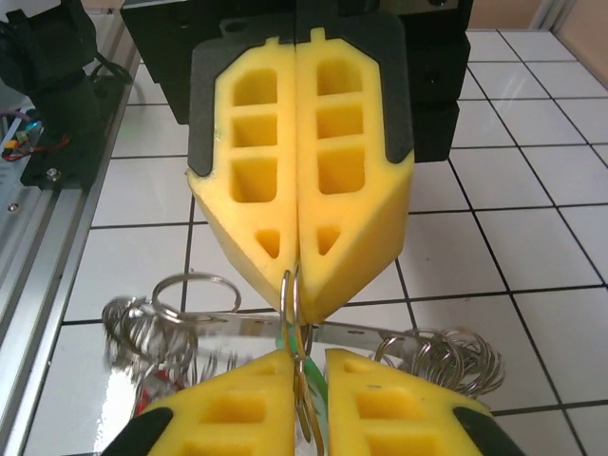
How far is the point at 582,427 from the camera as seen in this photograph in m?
0.284

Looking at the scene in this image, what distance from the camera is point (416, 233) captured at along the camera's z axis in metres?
0.385

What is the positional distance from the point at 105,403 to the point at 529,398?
0.327 metres

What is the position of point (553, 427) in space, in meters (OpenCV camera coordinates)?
(0.190, 0.149, 0.283)

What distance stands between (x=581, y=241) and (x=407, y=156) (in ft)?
1.356

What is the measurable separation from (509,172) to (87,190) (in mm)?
480

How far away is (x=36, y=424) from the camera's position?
26.7 centimetres

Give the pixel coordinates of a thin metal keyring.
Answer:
(290, 294)

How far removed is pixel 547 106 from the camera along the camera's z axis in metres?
0.531

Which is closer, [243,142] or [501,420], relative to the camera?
[243,142]

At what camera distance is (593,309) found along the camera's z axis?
34.4 centimetres

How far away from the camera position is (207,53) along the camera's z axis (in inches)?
3.72

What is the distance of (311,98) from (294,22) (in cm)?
2.8

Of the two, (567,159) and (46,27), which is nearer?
(46,27)

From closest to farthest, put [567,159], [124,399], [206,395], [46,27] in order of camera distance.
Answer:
1. [206,395]
2. [124,399]
3. [46,27]
4. [567,159]

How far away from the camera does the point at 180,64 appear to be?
0.385ft

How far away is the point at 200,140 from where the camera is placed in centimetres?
8.7

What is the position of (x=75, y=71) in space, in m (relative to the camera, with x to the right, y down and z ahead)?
(-0.233, -0.163, 0.379)

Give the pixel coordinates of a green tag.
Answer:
(285, 338)
